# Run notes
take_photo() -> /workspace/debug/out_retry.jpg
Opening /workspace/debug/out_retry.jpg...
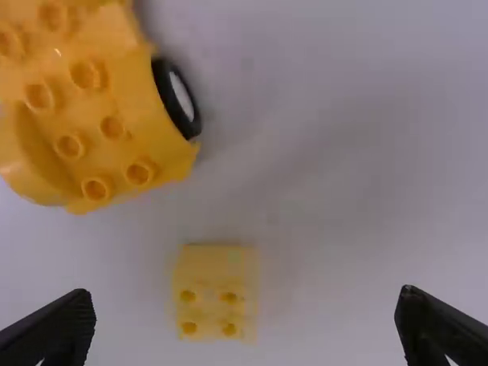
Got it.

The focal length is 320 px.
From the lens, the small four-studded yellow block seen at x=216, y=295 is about 115 mm away.
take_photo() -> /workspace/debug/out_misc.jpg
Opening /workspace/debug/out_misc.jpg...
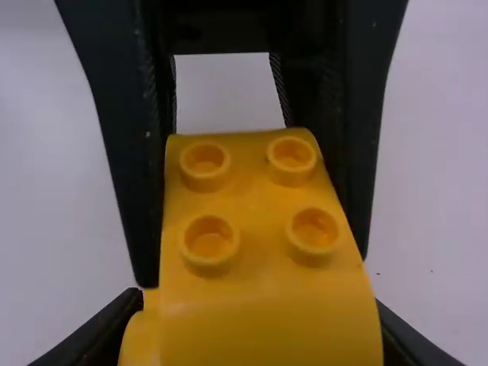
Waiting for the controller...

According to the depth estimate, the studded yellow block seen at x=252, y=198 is 60 mm from the camera.
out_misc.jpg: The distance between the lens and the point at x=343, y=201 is 61 mm.
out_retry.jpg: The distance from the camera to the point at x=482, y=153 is 112 mm.
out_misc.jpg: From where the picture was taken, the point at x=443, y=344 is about 101 mm away.
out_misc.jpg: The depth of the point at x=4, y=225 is 123 mm.
